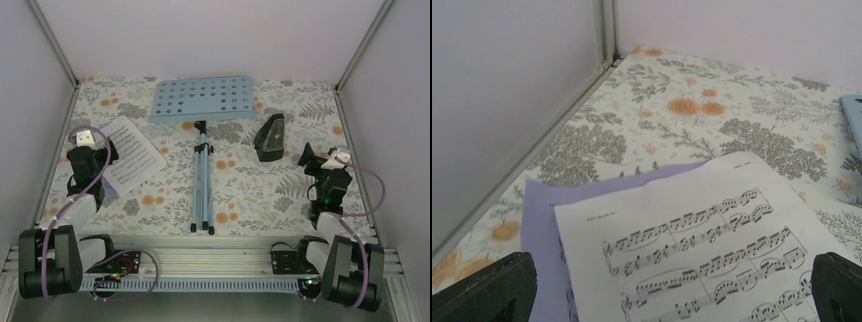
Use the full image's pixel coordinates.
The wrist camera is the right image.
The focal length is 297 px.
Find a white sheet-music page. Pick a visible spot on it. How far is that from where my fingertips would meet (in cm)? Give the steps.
Where the fingertips would meet: pixel (674, 269), depth: about 9.5 cm
White sheet-music page: pixel (699, 253), depth: about 24.7 cm
Ahead = object depth - fingertip depth = 24.7 - 9.5 = 15.2 cm
Right of the fingertips: about 2.4 cm
Down from the fingertips: about 4.1 cm
Straight-line distance = sqrt(ahead^2 + right^2 + down^2) = sqrt(15.2^2 + 2.4^2 + 4.1^2) = 15.9 cm
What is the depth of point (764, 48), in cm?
46.1
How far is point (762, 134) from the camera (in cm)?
36.4
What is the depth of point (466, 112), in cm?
27.9
